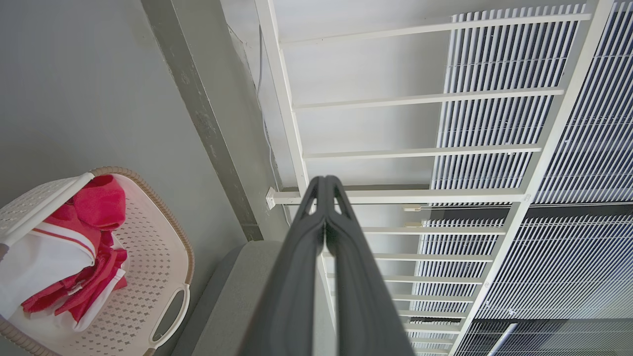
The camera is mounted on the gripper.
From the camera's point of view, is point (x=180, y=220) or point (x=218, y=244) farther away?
Point (x=218, y=244)

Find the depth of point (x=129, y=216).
15.5 in

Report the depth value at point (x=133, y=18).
19.4 in

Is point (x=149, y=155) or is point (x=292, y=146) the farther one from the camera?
Point (x=292, y=146)

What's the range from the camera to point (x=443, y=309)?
51.5 in

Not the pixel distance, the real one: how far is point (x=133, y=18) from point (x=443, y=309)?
69.1 in

